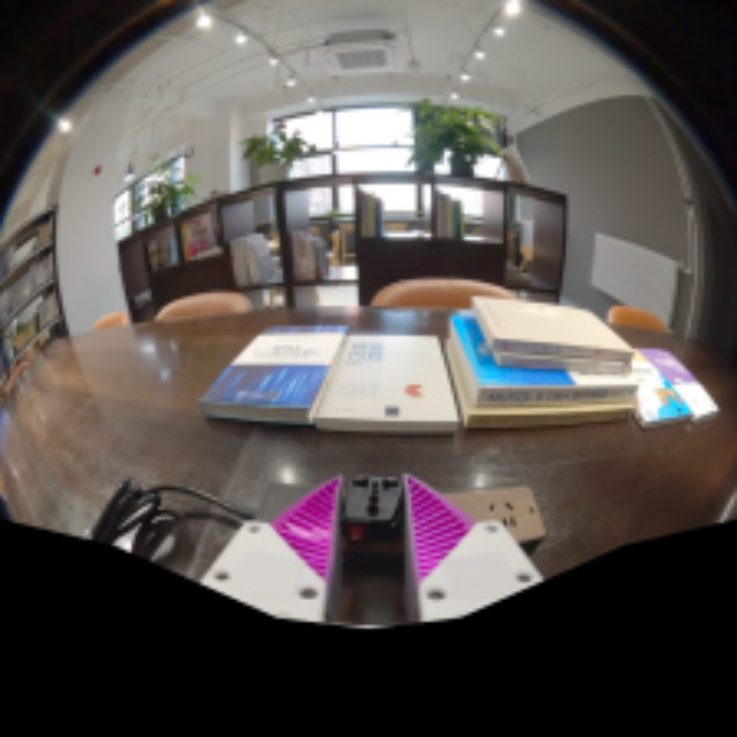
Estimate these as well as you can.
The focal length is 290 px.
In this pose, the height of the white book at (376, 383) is 0.8 inches.
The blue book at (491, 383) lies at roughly 11.4 inches from the camera.
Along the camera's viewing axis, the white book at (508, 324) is 13.2 inches out.
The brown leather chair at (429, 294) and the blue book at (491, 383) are 18.5 inches apart.
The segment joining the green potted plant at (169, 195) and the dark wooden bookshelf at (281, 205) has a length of 38.3 inches.
